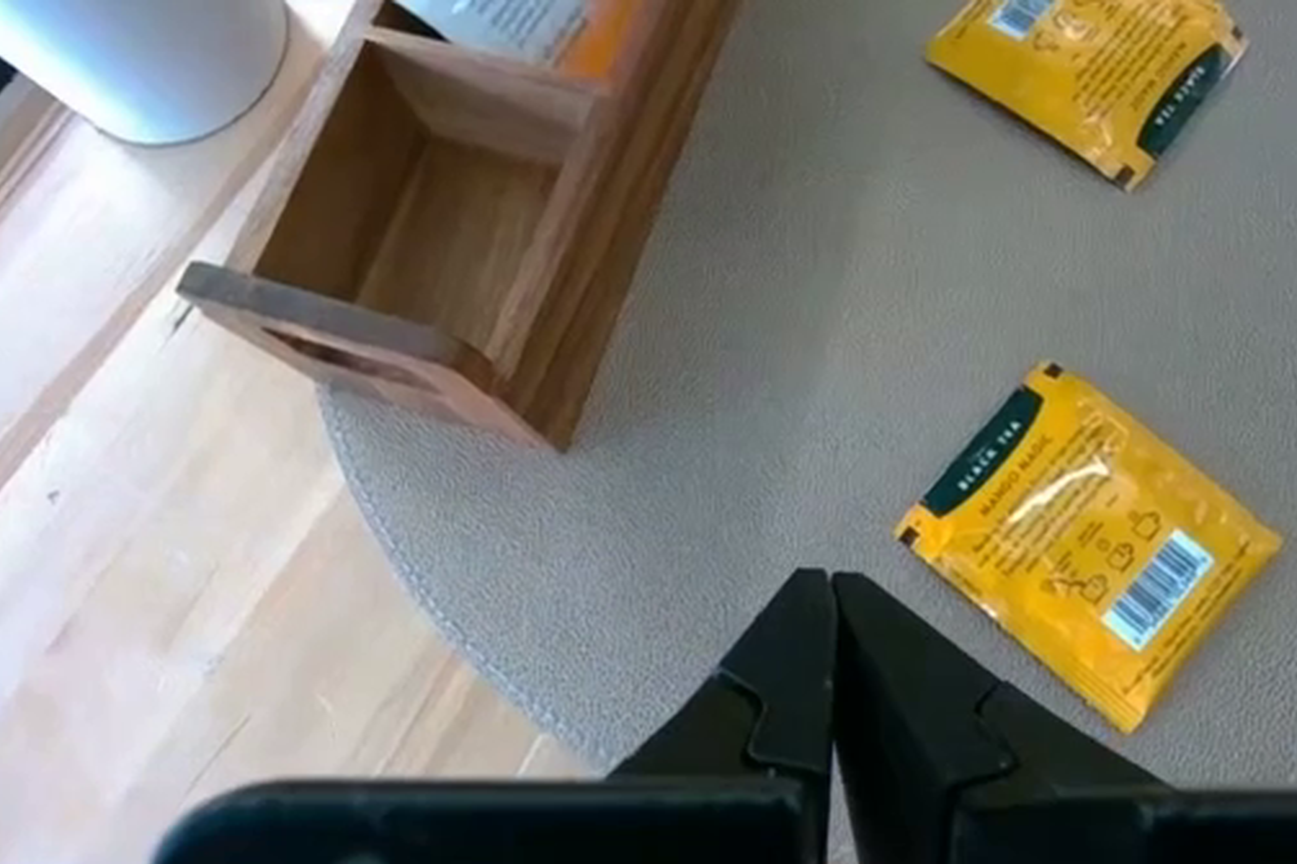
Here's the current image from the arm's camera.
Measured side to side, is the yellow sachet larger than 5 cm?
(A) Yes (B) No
A
